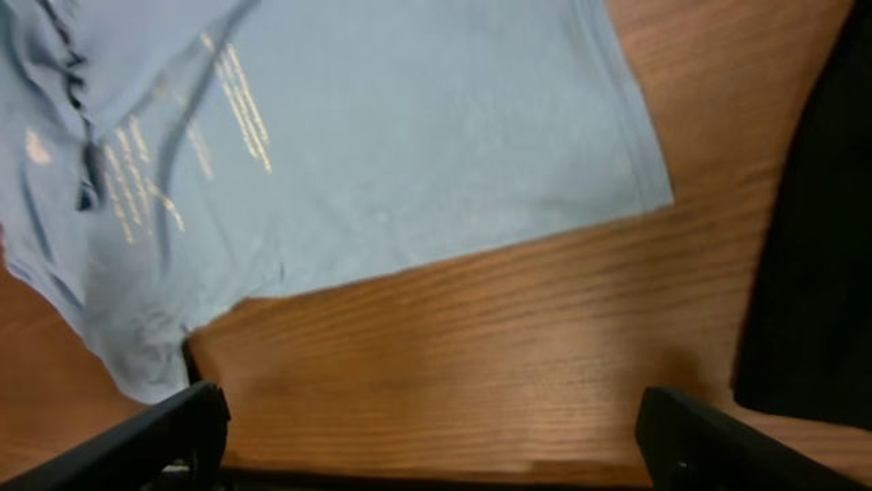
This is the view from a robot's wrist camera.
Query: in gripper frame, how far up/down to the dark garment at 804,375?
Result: down: 0.094 m
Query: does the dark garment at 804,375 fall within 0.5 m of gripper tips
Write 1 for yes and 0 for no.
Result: 1
